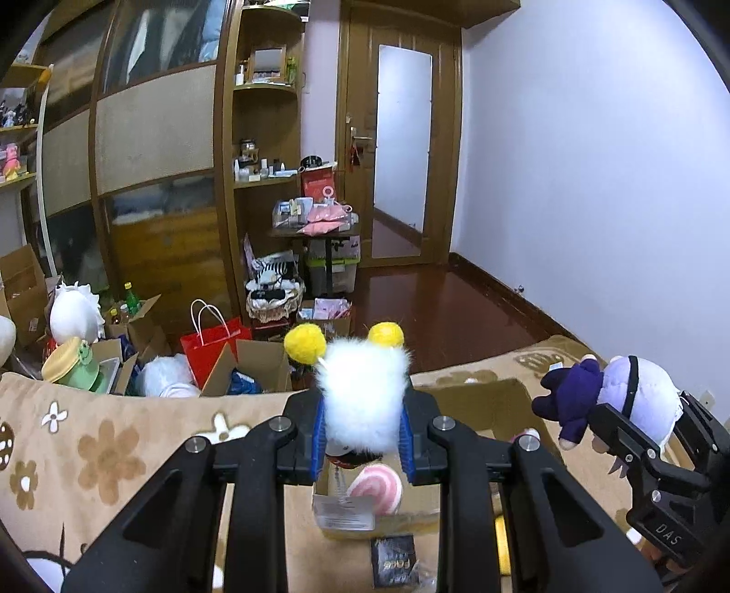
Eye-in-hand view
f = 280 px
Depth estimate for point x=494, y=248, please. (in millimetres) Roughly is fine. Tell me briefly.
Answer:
Around 1720 mm.
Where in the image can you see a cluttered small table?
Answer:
x=328, y=235
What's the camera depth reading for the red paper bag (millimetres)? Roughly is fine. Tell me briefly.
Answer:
The red paper bag sits about 762 mm away.
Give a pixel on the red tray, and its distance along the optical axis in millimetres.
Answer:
I can't tell, because I don't see any red tray.
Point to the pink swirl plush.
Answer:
x=377, y=491
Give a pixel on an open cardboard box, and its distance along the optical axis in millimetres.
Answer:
x=479, y=402, 316 mm
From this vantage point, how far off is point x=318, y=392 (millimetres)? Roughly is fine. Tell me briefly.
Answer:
Roughly 96 mm.
